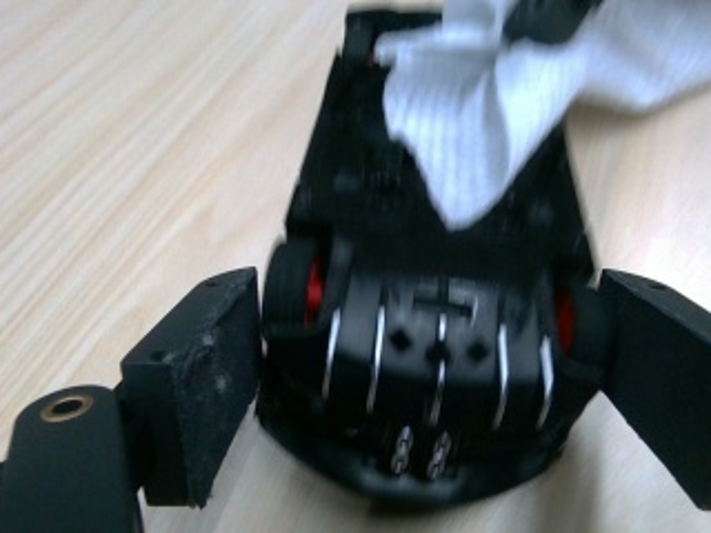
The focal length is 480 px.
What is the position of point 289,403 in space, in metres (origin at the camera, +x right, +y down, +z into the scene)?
(-0.012, 0.024, 0.087)

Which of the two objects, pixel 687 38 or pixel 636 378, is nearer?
pixel 636 378

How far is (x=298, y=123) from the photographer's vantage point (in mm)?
182

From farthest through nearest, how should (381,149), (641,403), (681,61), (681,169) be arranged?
(681,61) > (681,169) > (381,149) > (641,403)

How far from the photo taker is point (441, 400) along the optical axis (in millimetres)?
75

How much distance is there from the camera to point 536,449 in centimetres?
8.4

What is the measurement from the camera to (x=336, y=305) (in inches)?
3.13

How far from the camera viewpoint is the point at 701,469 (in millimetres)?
64

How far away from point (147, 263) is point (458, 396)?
0.380ft

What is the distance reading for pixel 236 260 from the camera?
150mm

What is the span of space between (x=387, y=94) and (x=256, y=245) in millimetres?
68

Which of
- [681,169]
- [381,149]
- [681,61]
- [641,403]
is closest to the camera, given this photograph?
[641,403]

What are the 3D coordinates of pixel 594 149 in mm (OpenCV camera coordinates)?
(80, -39, 156)

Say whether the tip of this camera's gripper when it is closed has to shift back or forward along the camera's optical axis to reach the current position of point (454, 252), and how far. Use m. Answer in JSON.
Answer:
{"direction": "back", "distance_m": 0.028}

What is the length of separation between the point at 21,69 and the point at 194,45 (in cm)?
8.0

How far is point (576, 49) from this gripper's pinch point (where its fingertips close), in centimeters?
8.1

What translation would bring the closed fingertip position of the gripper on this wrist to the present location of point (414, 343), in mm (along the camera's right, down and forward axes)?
(-7, 5, -36)

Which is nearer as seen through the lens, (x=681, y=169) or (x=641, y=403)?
(x=641, y=403)

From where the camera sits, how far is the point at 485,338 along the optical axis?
0.076 m

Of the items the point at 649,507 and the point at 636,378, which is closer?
the point at 636,378

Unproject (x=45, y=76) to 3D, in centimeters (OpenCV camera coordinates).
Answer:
(-13.7, -8.4, 22.1)

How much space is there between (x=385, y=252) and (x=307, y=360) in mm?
23

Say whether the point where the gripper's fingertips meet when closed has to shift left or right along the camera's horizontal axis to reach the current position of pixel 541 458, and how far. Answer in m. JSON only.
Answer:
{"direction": "right", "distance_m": 0.018}

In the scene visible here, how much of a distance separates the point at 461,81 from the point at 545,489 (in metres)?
0.092

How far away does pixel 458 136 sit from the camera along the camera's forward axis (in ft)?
0.316

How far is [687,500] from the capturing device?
0.099m
